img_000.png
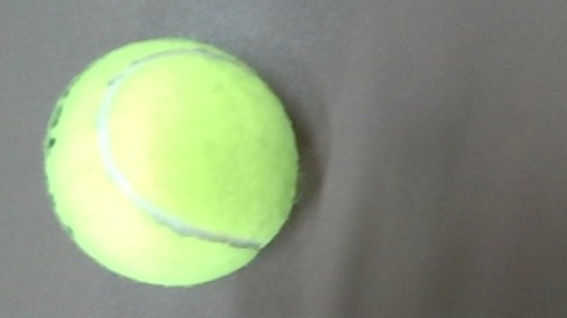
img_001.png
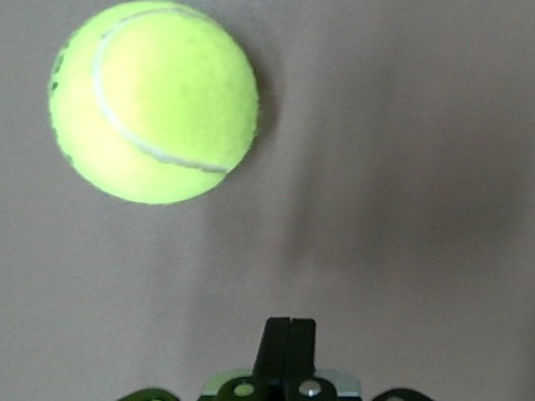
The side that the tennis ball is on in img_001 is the left.
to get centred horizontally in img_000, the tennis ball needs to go right.
